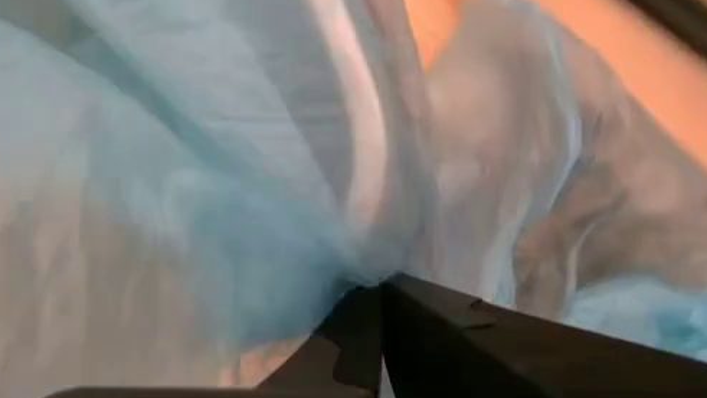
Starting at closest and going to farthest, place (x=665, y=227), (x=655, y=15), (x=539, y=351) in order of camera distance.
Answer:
1. (x=539, y=351)
2. (x=665, y=227)
3. (x=655, y=15)

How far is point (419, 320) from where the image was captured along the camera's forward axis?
8.0 centimetres

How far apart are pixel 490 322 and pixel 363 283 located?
3.2cm

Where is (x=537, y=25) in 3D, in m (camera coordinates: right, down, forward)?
(0.125, -0.118, 0.322)

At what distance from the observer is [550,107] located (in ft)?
1.010

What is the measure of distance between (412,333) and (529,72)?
285 millimetres

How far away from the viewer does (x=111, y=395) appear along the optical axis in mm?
34

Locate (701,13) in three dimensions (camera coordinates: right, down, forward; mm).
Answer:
(235, -125, 325)

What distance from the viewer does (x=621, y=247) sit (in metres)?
0.299

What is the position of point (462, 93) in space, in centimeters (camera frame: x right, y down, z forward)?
(7.5, -7.3, 32.7)

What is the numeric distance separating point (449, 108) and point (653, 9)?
0.159 m

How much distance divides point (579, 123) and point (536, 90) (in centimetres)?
3.5

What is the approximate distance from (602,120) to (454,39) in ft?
0.389

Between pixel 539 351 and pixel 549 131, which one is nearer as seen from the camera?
pixel 539 351

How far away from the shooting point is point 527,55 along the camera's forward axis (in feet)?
1.050

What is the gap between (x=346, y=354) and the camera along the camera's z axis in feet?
0.215

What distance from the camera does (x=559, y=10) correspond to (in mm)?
346

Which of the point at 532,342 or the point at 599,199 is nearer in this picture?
the point at 532,342

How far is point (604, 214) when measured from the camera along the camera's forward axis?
30.1cm

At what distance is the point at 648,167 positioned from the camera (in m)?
0.307

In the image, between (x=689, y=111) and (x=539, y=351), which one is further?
(x=689, y=111)

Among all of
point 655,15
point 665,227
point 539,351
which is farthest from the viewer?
point 655,15

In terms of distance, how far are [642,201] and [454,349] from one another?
289 millimetres
